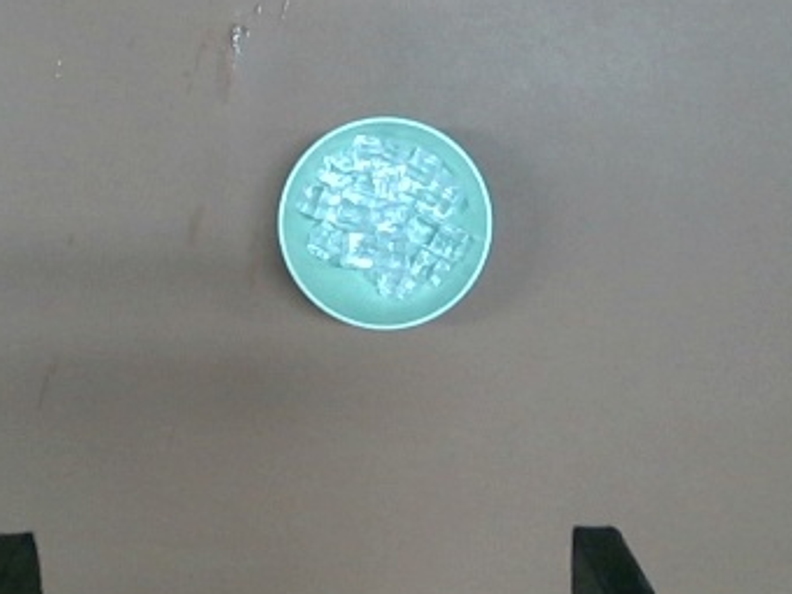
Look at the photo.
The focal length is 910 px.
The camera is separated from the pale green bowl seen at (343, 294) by 60 cm.
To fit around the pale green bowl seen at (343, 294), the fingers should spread 14 cm.
